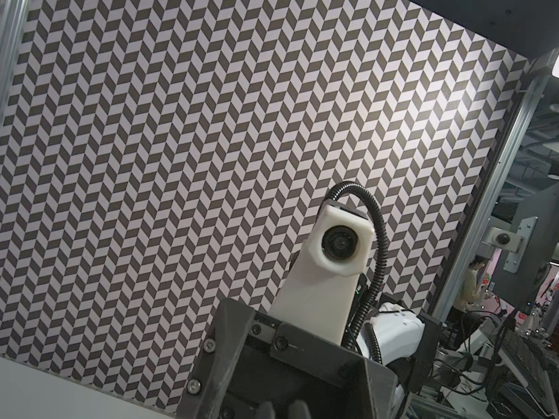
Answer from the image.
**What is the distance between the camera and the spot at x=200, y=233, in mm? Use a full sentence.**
The scene depth at the spot at x=200, y=233 is 734 mm.

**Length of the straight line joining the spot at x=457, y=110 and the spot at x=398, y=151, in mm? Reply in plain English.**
Straight-line distance, the spot at x=457, y=110 to the spot at x=398, y=151: 145 mm.

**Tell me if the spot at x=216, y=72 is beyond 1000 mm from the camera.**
no

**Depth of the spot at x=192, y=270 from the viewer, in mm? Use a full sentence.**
From the viewpoint of this photo, the spot at x=192, y=270 is 741 mm away.

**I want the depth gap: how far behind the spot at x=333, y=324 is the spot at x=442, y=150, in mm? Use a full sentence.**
Taking the spot at x=333, y=324 as the reference, the spot at x=442, y=150 is farther away by 530 mm.

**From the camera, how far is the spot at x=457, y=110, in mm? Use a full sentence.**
The spot at x=457, y=110 sits 735 mm from the camera.

